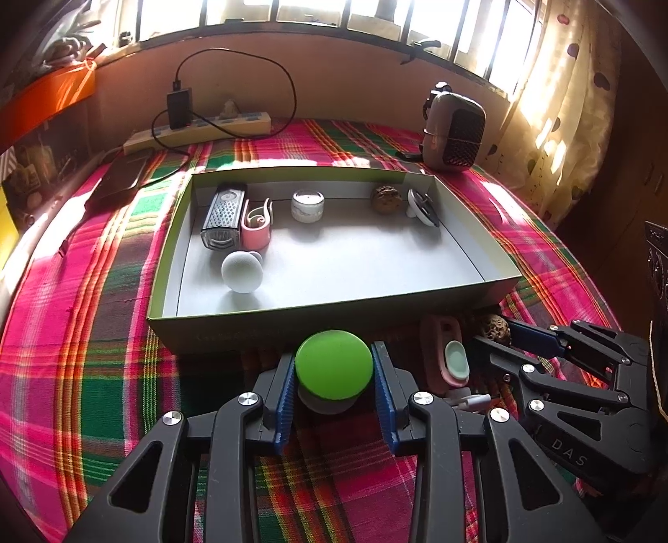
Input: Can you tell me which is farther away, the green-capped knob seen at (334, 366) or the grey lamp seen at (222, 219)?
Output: grey lamp
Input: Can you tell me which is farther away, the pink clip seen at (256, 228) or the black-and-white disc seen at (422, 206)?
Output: black-and-white disc
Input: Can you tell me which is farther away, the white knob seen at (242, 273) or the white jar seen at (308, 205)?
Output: white jar
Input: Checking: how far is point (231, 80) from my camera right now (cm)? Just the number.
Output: 36.8
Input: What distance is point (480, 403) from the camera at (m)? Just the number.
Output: 0.111
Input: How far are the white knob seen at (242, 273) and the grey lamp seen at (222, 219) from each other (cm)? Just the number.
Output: 5.0
